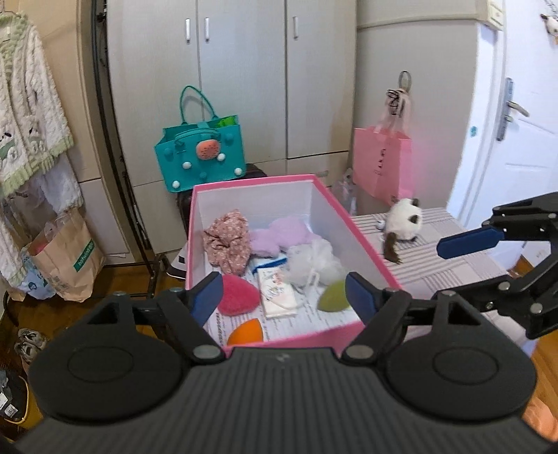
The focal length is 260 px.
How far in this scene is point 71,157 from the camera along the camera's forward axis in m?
0.88

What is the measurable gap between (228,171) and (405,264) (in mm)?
681

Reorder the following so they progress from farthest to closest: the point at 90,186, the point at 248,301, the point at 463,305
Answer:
the point at 90,186
the point at 248,301
the point at 463,305

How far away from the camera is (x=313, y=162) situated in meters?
1.25

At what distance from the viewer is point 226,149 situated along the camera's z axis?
0.86 meters

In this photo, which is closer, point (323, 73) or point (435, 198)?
point (435, 198)

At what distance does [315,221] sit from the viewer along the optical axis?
1.499ft

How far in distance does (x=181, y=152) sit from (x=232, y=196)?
48.4cm

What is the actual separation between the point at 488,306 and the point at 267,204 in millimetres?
378

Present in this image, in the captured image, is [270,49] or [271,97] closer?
[270,49]

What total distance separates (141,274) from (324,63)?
1374mm

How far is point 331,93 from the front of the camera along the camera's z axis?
3.542ft

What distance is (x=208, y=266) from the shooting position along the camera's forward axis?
39.7 centimetres

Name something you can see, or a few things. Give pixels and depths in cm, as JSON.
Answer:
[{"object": "lilac plush", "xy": [283, 236], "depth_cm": 39.6}, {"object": "striped table", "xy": [439, 265], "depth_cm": 40.4}, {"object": "orange sponge", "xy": [246, 331], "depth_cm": 26.1}, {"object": "tissue pack", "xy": [277, 292], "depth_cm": 33.5}, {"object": "green sponge", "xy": [333, 297], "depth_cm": 32.6}, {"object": "floral scrunchie", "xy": [228, 243], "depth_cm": 37.2}]

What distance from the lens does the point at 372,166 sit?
3.274 feet

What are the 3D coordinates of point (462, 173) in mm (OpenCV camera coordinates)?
(566, -131, 666)

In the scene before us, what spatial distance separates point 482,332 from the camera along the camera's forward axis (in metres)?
0.05

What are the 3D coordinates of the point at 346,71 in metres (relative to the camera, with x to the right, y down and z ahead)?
(0.299, -0.662, 1.045)
